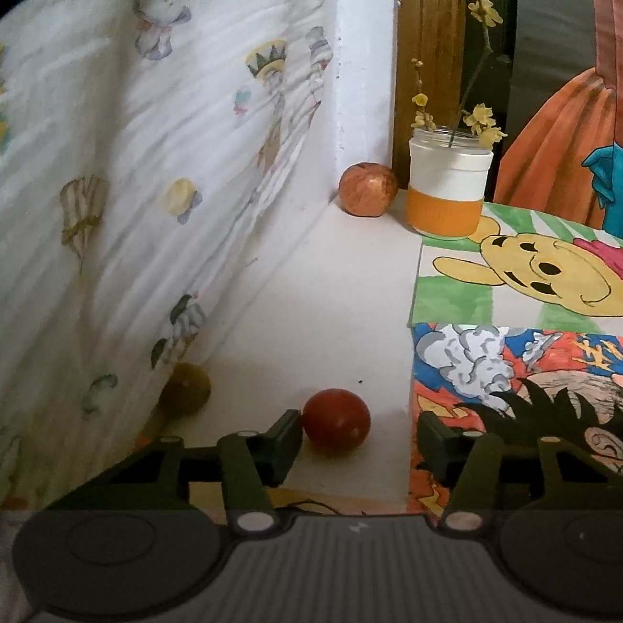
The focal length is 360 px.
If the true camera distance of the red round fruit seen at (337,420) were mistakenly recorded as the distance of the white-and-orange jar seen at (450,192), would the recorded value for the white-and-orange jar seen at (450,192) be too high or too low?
Too low.
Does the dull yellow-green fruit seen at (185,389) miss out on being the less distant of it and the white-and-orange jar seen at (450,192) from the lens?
No.
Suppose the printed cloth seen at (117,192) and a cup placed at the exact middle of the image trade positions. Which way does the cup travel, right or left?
Left.
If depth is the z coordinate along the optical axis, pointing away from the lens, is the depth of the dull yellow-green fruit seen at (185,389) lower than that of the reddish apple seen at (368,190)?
Yes.
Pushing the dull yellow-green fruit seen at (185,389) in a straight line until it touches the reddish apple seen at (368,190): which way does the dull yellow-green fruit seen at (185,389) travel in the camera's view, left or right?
Right.
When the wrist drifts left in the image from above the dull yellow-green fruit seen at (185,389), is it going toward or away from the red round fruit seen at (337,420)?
Away from.
